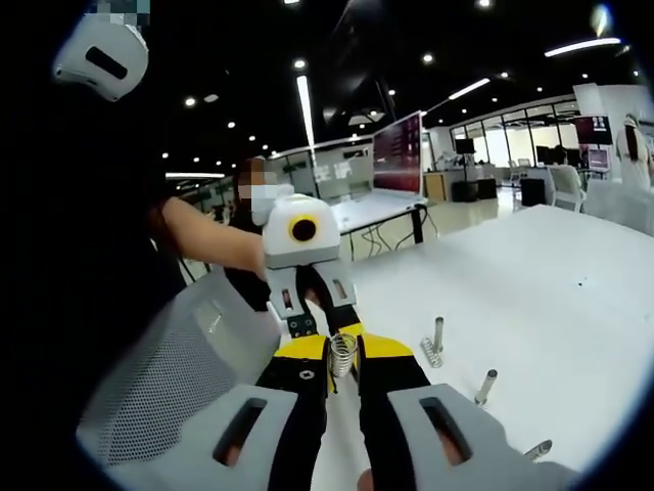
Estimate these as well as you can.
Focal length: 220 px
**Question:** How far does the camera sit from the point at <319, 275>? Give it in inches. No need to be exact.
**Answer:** 8 inches

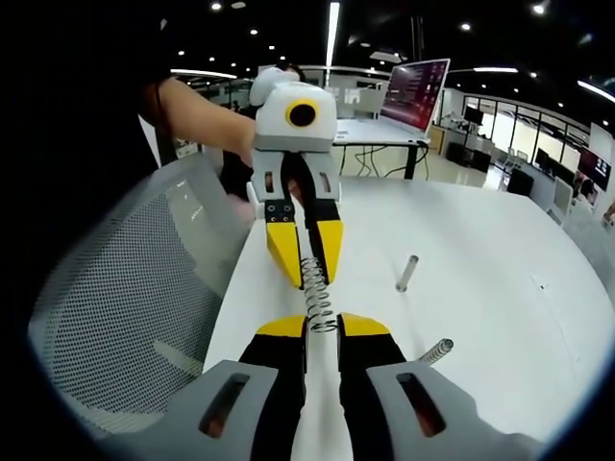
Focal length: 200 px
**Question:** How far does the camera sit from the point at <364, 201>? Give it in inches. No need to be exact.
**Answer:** 19 inches

